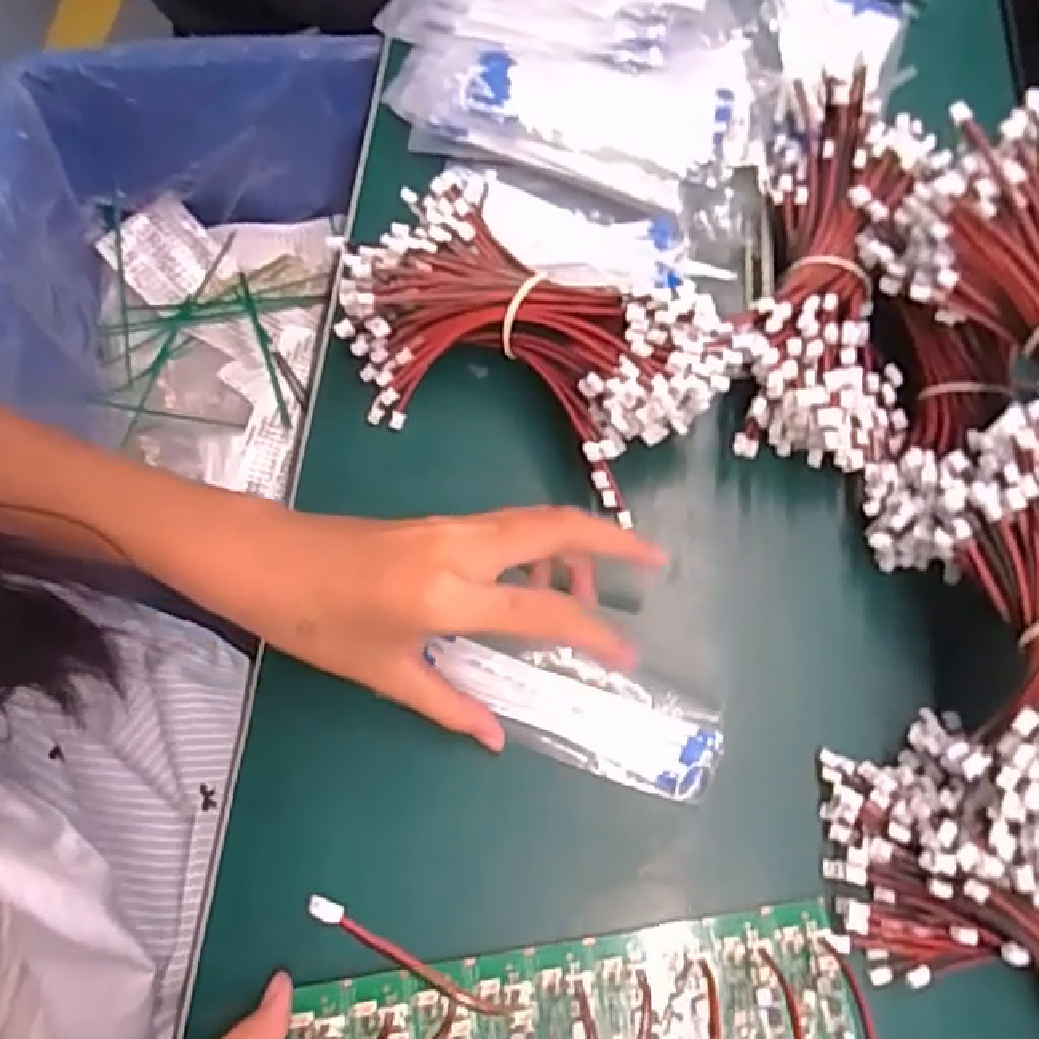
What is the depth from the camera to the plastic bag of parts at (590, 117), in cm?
46.3
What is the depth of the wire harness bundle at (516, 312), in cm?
38.6
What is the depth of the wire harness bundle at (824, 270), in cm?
40.1
